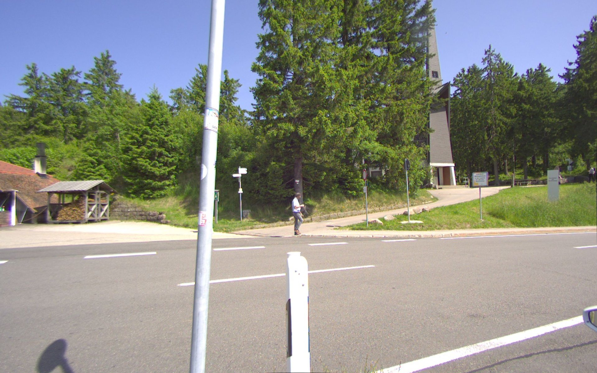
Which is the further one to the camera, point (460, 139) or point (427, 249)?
point (460, 139)

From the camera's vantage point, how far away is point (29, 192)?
22.1m

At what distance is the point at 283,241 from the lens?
9.95 metres

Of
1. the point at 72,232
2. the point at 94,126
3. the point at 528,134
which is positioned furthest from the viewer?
the point at 528,134

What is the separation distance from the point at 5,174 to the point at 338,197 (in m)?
23.9

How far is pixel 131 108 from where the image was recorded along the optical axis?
2847 centimetres

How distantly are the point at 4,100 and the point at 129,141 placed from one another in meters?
46.8

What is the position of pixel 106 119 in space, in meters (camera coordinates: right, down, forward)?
(-16.67, -5.70, 26.23)

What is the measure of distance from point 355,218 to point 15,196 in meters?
24.2

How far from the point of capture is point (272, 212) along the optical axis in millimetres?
19264

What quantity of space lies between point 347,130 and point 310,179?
632 cm

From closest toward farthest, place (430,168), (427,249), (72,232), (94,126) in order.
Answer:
(427,249), (72,232), (94,126), (430,168)

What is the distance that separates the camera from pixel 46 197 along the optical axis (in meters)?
21.0

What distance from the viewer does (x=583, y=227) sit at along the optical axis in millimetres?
16906

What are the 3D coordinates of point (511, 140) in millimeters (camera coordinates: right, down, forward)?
(35150, -7856, 51194)

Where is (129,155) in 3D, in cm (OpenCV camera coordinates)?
(-1298, -240, 2316)

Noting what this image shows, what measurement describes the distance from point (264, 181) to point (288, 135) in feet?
20.5

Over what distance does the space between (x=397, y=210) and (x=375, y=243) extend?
425 inches

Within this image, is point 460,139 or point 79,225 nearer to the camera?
point 79,225

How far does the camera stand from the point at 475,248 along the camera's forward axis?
28.7ft

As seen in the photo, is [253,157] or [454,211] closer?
[454,211]

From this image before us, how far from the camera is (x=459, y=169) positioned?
6476cm

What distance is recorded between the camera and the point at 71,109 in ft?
177
